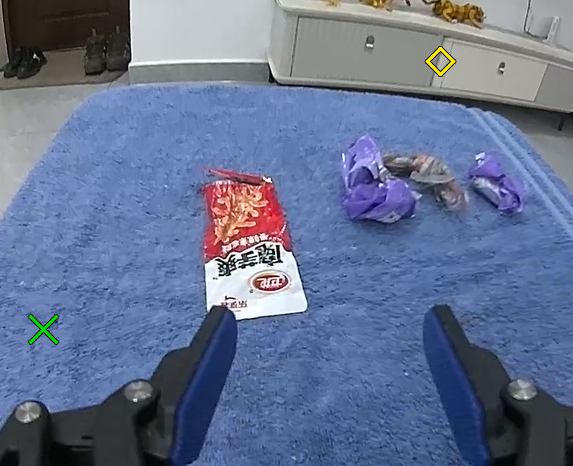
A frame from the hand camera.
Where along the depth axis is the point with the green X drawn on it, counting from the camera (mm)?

About 220 mm

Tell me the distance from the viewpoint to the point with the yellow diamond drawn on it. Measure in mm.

About 1389 mm

